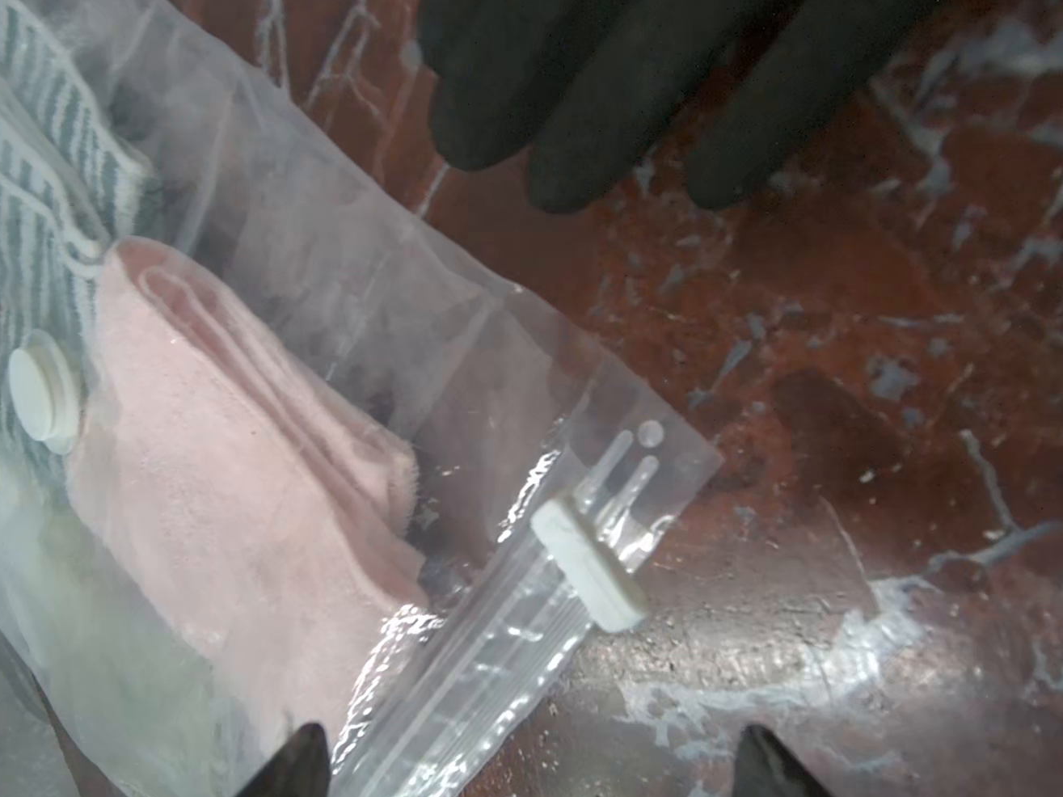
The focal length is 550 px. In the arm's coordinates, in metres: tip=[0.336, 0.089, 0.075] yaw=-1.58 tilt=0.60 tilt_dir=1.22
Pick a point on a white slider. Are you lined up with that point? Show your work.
White slider: pixel (587, 566)
Going straight down, the gripper lands at: (667, 576)
Offset right in the image ≈ -0.008 m
Offset up in the image ≈ 0.015 m
Image right, in the arm's axes = (cos(yaw), sin(yaw)) = (cos(-1.58), sin(-1.58)) = (-0.009, -1.000)
Image up, in the arm's axes = (-sin(yaw), cos(yaw)) = (1.000, -0.009)
Move = offset right · image right + offset up · image up = -0.008 · (-0.009, -1.000) + 0.015 · (1.000, -0.009) = (0.015, 0.008) m
Target = tip + move = (0.336, 0.089) + (0.015, 0.008) = (0.351, 0.097) m
Length of the move = √(0.015² + 0.008²) = 0.017 m
Lined up (within 0.02 m)? 0.017 < 0.02, so yes
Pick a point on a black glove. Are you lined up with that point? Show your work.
Black glove: pixel (609, 75)
Going straight down, the gripper lands at: (667, 576)
Offset right in the image ≈ -0.012 m
Offset up in the image ≈ 0.110 m
Image right, in the arm's axes = (cos(yaw), sin(yaw)) = (cos(-1.58), sin(-1.58)) = (-0.009, -1.000)
Image up, in the arm's axes = (-sin(yaw), cos(yaw)) = (1.000, -0.009)
Move = offset right · image right + offset up · image up = -0.012 · (-0.009, -1.000) + 0.110 · (1.000, -0.009) = (0.110, 0.011) m
Target = tip + move = (0.336, 0.089) + (0.110, 0.011) = (0.446, 0.100) m
Length of the move = √(0.110² + 0.011²) = 0.111 m
Lined up (within 0.02 m)? 0.111 ≥ 0.02, so no
